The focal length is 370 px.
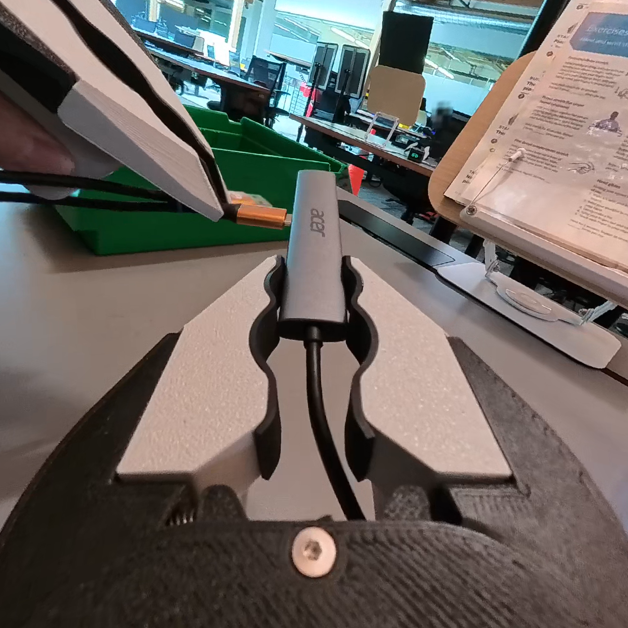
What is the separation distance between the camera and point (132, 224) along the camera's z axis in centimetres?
30.4

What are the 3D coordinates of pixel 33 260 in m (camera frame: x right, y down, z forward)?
(-0.210, -0.041, 0.276)

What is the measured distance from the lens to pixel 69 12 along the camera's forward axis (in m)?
0.124

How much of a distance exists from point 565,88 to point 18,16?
51.6 cm

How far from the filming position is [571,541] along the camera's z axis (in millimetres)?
57

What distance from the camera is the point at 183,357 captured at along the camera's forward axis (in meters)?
0.087

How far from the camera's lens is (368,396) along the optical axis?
0.256ft

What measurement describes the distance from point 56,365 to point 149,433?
0.178m

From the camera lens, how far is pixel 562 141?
0.403 metres

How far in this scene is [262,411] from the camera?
0.245ft

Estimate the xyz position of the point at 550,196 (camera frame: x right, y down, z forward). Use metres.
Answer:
(0.256, -0.128, 0.395)

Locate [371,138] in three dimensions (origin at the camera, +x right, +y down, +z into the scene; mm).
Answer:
(348, -1071, 2192)

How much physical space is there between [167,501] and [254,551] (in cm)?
1.8

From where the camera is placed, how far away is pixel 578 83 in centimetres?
40.6

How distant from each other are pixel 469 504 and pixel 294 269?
3.47 inches

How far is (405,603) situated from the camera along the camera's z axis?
0.047 meters

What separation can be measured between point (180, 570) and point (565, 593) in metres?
0.048
